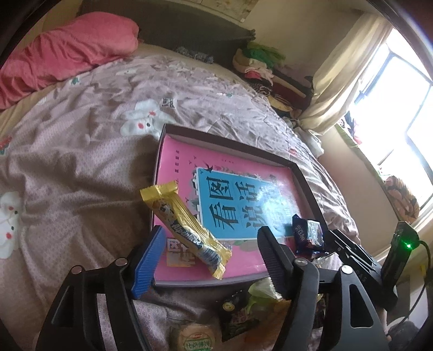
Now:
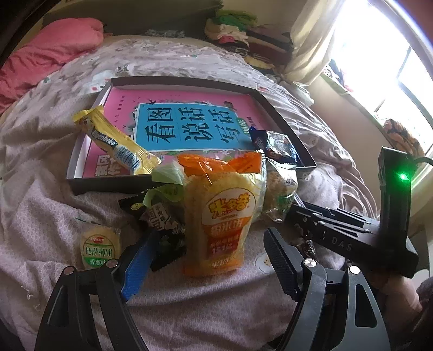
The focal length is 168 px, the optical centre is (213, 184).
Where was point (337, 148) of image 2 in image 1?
[348, 221]
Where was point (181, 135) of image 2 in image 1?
[242, 220]
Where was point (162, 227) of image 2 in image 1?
[246, 319]
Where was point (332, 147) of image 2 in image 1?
[344, 221]
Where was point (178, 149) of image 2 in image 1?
[242, 238]
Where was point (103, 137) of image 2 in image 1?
[187, 234]
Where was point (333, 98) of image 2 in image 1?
[342, 150]
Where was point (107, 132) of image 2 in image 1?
[191, 228]
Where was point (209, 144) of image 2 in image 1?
hidden
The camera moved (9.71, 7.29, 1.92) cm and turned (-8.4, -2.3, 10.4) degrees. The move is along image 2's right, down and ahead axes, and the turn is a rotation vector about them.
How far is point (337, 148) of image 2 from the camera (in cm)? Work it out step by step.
In image 1: (348, 221)
Lens distortion: too large to triangulate
Estimated depth ≈ 32.9 cm
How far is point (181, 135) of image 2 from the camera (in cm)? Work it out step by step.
In image 1: (242, 220)
Lens distortion: small
With the camera's turn undone = (242, 220) rotated by (8.4, 2.3, -10.4) degrees = (252, 189)
Disparity in x = 252 - 181 = 71 px
Pixels from centre = 252 - 213 = 39 px
Depth = (focal length * move right - pixels from centre * move ahead) / disparity = (168 * 9.71 - 39 * 1.92) / 71 = (1631.28 - 74.88) / 71 = 1556.4 / 71 = 21.9 cm
